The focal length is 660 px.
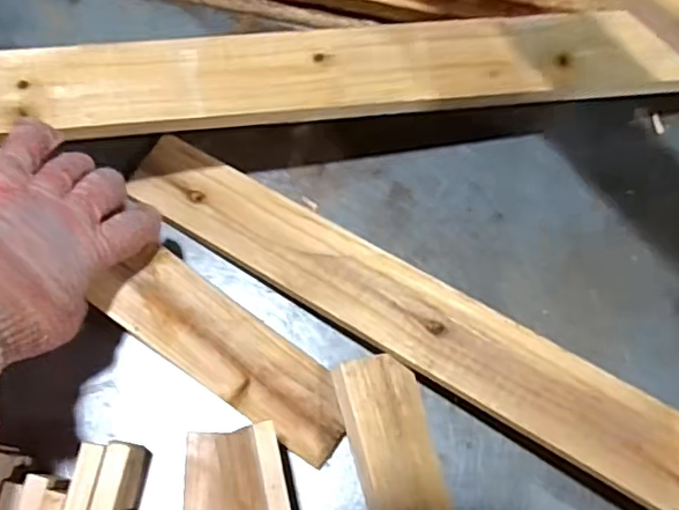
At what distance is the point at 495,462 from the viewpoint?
1.525 ft

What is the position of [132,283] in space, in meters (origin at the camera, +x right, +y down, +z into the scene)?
(-0.140, 0.021, 0.429)

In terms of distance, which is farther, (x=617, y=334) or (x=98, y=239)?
(x=617, y=334)

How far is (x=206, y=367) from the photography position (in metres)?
0.433

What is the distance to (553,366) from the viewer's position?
0.437m

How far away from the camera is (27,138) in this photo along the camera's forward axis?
38.6 cm

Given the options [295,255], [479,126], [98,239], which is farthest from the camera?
[479,126]

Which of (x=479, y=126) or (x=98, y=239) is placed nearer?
(x=98, y=239)

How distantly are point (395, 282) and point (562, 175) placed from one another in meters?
0.169

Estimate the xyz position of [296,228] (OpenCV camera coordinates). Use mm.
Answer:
(-34, -16, 476)

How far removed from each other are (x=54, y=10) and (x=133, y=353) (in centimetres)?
29.2

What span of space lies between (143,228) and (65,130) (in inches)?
3.07

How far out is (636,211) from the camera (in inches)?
20.98

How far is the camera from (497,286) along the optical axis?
50.9 centimetres

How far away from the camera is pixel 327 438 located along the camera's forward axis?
17.42 inches

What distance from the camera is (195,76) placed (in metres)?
0.444

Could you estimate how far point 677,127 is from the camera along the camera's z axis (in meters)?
0.554

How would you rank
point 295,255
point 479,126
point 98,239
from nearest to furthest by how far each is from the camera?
point 98,239
point 295,255
point 479,126

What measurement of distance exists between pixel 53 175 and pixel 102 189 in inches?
1.16

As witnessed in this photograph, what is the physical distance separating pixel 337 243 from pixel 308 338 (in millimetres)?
73

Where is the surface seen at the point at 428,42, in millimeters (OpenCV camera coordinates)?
(56, -139, 488)

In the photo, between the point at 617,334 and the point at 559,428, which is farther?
the point at 617,334

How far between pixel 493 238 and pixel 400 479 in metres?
0.199
